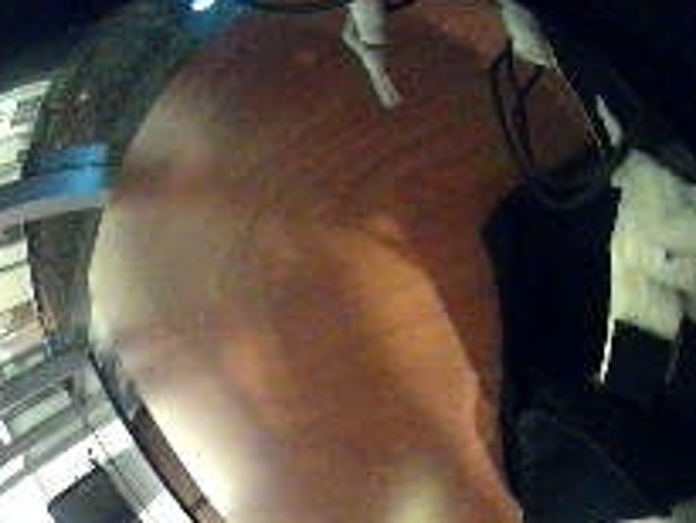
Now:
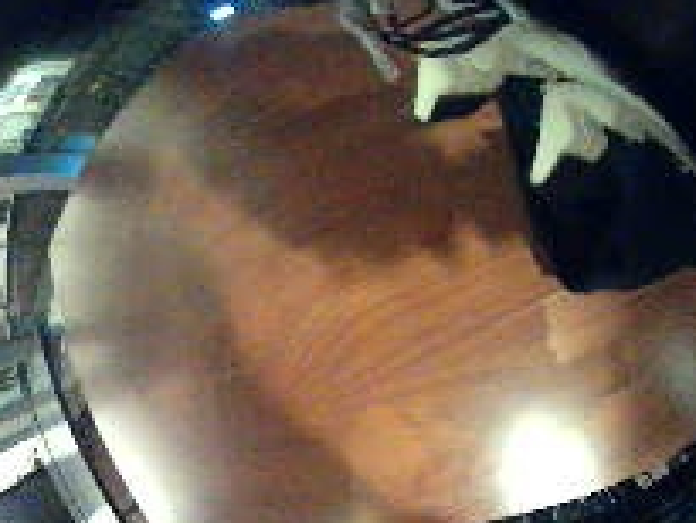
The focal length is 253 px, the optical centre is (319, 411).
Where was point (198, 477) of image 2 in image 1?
out of view
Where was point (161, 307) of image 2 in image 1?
[285, 390]
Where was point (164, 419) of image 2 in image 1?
[286, 484]
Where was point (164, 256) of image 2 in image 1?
[285, 335]
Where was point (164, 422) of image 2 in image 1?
[286, 487]
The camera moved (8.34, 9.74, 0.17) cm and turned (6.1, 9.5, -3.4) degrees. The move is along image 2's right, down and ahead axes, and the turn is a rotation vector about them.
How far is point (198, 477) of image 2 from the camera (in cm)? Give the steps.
Same point in image 1: out of view, so can't triangulate
Depth ≈ 26.2 cm
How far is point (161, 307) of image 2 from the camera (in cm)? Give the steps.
Same point in image 1: (285, 390)
Lens distortion: too large to triangulate
Depth ≈ 20.0 cm
